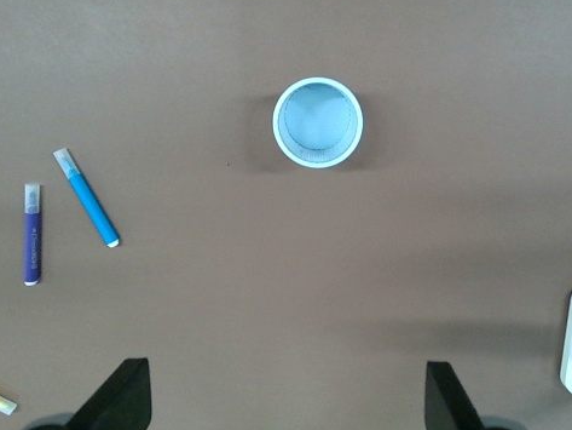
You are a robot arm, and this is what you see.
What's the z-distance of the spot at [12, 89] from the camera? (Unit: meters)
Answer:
0.572
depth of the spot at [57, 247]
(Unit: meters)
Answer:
0.623
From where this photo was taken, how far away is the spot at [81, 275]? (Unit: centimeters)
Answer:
63.2
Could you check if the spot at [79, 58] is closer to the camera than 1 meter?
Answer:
Yes.
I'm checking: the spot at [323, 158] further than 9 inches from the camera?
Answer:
Yes.
